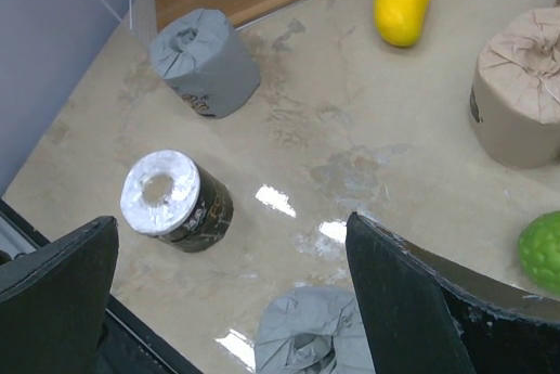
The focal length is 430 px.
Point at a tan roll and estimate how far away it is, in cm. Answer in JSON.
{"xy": [522, 84], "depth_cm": 34.8}
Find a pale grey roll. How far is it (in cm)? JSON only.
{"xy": [199, 54], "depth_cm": 50.8}
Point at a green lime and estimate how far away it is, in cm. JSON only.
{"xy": [546, 236], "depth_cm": 34.6}
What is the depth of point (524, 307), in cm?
6.6
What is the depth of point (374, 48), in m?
0.549
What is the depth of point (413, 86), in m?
0.507
